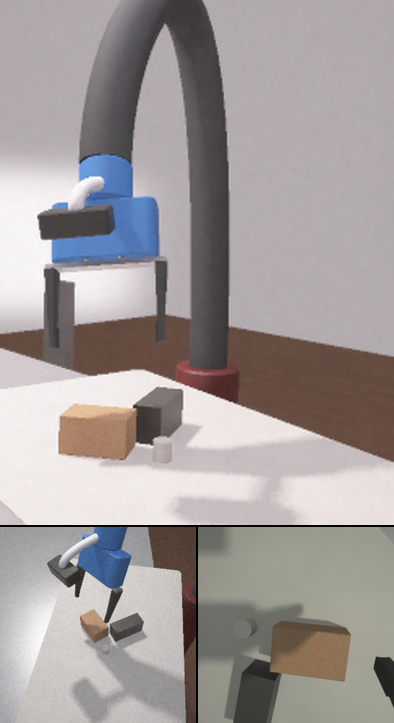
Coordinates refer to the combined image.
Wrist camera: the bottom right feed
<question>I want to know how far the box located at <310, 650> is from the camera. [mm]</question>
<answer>175</answer>
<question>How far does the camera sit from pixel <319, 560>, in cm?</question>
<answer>20.0</answer>
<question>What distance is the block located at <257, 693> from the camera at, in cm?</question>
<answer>18.6</answer>
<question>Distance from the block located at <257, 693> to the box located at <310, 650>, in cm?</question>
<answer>6.2</answer>
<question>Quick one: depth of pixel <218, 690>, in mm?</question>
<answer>235</answer>
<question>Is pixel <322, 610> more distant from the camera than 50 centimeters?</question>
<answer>No</answer>
